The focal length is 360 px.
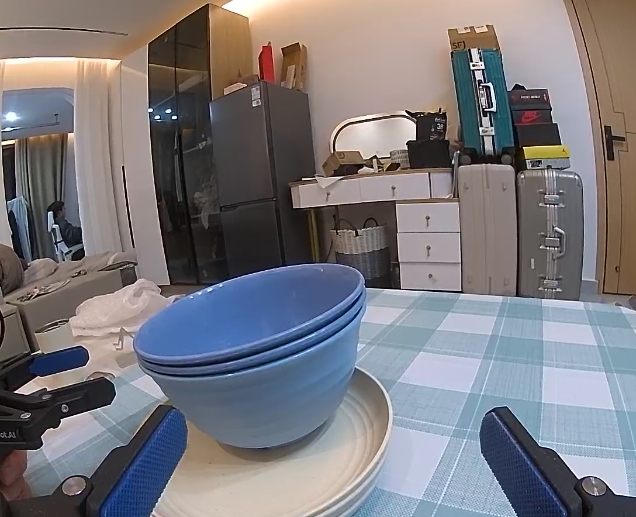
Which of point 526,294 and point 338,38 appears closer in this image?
point 526,294

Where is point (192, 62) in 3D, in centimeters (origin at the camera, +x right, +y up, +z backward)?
(-97.3, 154.4, -236.7)

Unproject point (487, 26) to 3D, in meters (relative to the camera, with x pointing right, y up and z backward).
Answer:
(0.973, 1.449, -1.659)

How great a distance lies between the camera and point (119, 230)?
3120mm

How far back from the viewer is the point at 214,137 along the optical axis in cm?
235.5

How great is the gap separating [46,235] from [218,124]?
10.999 ft

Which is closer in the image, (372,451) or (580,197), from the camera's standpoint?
(372,451)

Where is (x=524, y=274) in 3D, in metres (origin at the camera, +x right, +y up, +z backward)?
(1.024, -0.052, -1.577)

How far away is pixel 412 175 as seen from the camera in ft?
5.923

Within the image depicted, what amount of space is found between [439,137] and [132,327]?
165.2 cm

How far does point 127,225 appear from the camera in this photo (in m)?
3.071

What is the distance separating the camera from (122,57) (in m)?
2.758

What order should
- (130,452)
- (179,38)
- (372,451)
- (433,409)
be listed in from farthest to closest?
(179,38) > (433,409) > (372,451) > (130,452)

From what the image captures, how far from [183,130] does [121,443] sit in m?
2.697

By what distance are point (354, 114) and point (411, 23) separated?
0.783 metres

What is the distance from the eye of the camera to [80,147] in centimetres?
275.6

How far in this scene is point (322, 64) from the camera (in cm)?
234.8

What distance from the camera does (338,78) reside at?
7.589 ft

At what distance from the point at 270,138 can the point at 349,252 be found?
0.860 meters

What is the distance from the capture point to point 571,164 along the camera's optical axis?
1.713 metres

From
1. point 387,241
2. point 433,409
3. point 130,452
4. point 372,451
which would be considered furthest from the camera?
point 387,241

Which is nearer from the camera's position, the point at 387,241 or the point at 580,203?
the point at 580,203

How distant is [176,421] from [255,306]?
0.223 metres
